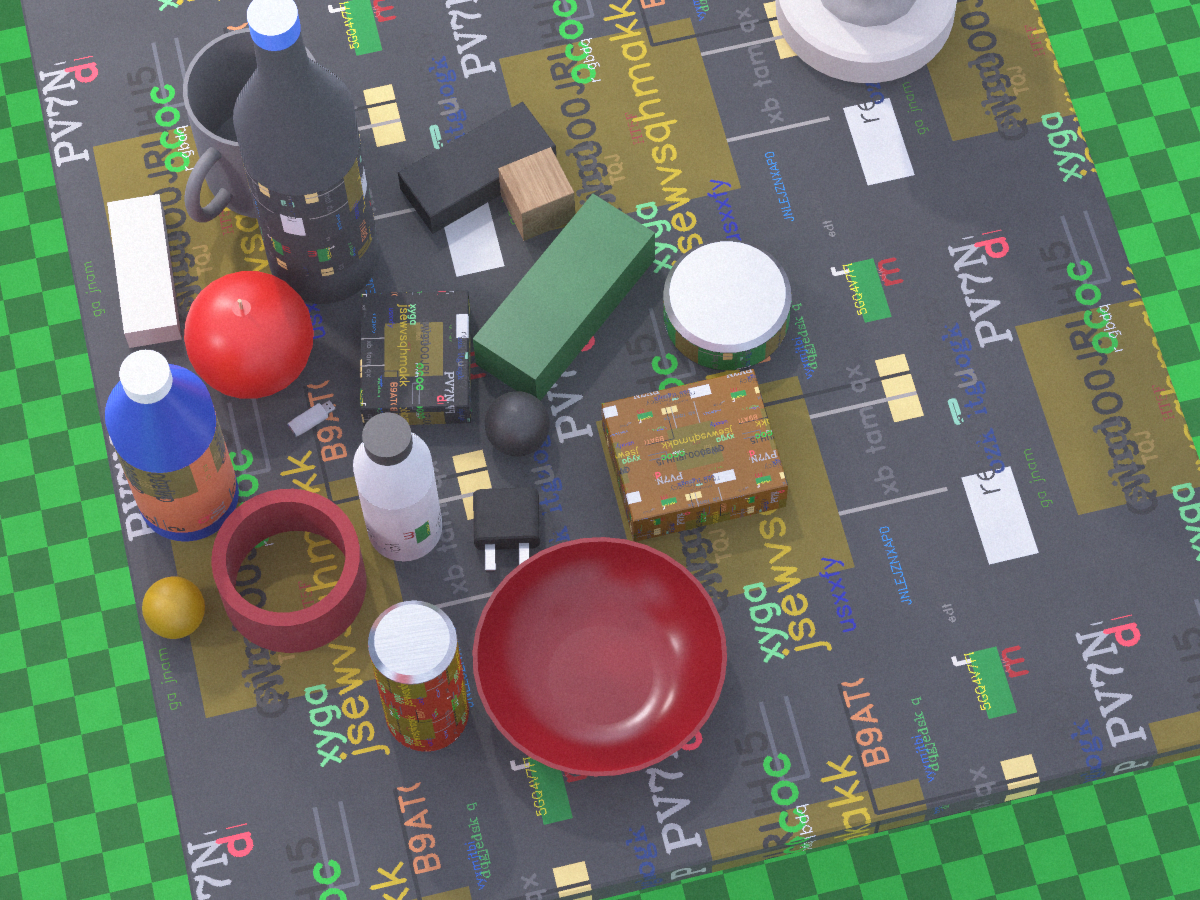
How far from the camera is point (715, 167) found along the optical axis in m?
2.063

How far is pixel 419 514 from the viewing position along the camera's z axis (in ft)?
6.194

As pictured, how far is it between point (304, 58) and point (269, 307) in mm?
201

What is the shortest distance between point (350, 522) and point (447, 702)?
0.151 metres

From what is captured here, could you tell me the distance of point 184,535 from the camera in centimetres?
194.5

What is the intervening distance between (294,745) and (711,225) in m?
0.459

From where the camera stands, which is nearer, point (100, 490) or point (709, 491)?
point (709, 491)

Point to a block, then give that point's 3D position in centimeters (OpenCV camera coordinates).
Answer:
[564, 298], at (-2.3, -10.0, 198.0)

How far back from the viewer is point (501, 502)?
1.940m

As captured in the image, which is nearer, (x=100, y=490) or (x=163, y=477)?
(x=163, y=477)

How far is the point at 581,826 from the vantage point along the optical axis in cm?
187.0

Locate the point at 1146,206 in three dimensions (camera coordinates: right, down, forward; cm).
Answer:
(50.1, -22.3, 274.5)

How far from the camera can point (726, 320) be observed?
1975 millimetres

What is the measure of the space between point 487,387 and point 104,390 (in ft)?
0.840

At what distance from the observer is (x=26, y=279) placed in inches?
107.62

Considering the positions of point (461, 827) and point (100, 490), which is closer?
point (461, 827)

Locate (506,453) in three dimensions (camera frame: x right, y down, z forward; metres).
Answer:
(-0.061, 0.002, 1.956)

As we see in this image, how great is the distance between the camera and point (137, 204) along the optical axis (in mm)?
2034
